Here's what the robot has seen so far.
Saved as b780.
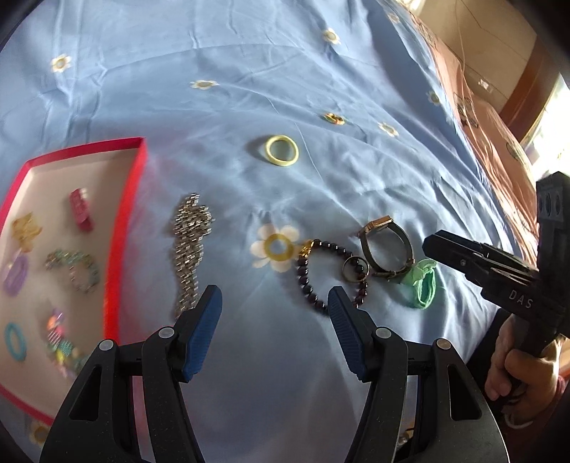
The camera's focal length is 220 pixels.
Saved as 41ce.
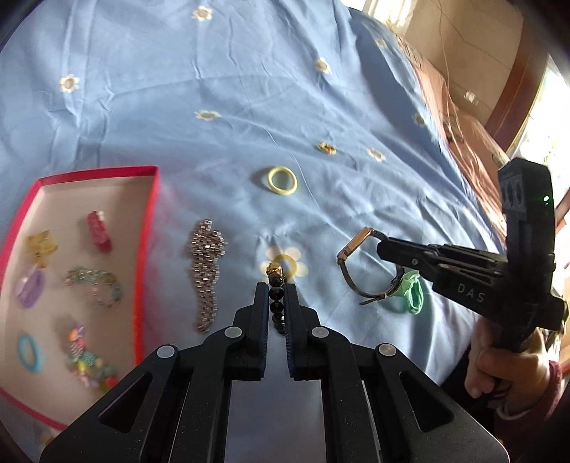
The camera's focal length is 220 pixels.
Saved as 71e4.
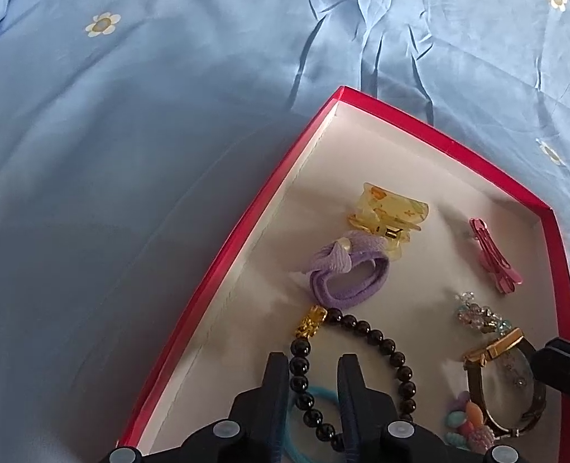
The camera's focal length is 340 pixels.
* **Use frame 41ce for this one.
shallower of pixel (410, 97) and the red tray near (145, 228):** The red tray near (145, 228).
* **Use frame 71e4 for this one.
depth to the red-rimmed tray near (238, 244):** 146 millimeters.
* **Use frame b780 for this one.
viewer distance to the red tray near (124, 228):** 158 millimeters.
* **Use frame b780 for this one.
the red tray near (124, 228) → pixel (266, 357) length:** 155 millimeters.
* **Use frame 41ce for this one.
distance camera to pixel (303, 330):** 78 millimeters.
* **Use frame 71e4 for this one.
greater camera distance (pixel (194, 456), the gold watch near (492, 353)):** The gold watch near (492, 353).
